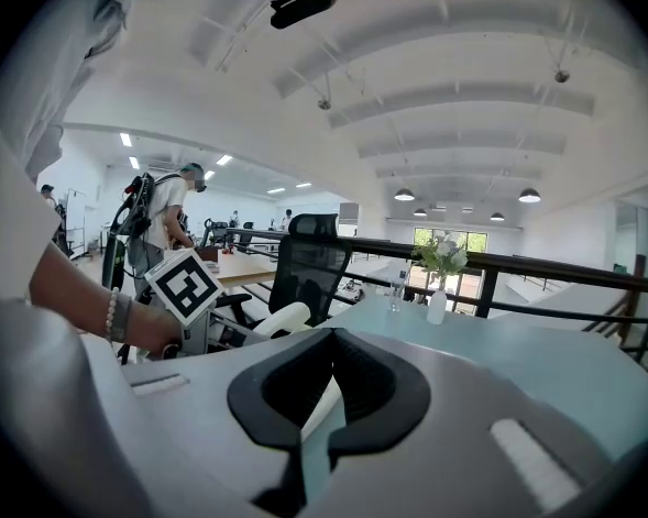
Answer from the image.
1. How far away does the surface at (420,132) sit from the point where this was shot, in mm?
Approx. 3039 millimetres
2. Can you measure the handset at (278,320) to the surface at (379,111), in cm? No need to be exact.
Approx. 407 centimetres
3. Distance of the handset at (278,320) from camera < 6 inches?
No
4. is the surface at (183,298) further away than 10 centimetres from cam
Yes
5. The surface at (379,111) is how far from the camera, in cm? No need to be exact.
Approx. 259 centimetres
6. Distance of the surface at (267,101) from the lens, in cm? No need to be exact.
Approx. 234 centimetres
